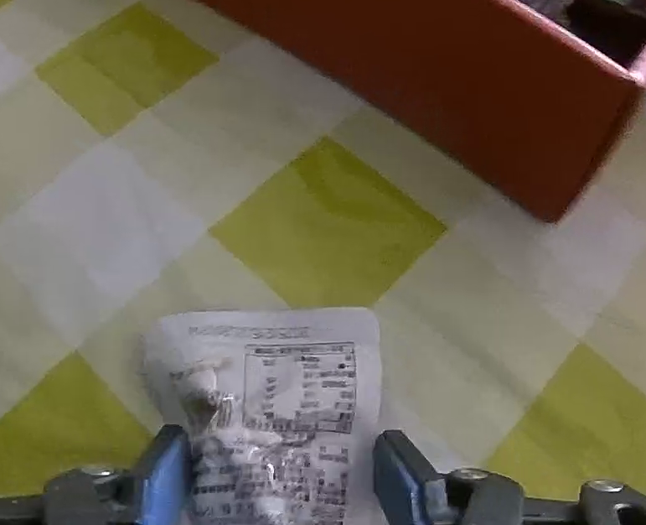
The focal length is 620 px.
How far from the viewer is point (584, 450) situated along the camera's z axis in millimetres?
170

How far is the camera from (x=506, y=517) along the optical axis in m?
0.081

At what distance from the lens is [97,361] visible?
0.176 meters

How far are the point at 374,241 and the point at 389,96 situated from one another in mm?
55

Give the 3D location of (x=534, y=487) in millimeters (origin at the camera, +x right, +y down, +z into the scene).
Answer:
(62, 64, 165)

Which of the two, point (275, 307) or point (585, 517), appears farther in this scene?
point (275, 307)

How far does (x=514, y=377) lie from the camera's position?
0.592 ft

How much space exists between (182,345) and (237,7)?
0.151 metres

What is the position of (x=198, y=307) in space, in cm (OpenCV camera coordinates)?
(-3.7, 1.3, 18.6)

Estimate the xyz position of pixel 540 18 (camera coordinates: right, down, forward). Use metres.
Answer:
(0.059, -0.066, 0.153)

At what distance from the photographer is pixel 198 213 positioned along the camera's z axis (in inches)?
7.93

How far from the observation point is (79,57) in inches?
9.23

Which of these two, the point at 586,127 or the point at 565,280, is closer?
the point at 586,127

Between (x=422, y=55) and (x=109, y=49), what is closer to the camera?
(x=422, y=55)

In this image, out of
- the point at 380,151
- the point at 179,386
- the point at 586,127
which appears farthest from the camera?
the point at 380,151

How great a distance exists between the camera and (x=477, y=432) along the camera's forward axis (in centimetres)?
17.2

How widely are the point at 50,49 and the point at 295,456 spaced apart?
200 millimetres

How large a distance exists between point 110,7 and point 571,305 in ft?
0.730

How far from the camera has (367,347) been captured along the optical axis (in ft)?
0.493

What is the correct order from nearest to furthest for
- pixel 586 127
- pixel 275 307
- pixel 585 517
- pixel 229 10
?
pixel 585 517 < pixel 586 127 < pixel 275 307 < pixel 229 10

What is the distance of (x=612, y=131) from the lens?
160 mm

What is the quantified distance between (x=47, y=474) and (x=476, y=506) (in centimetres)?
12.8

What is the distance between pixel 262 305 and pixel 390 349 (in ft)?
0.132
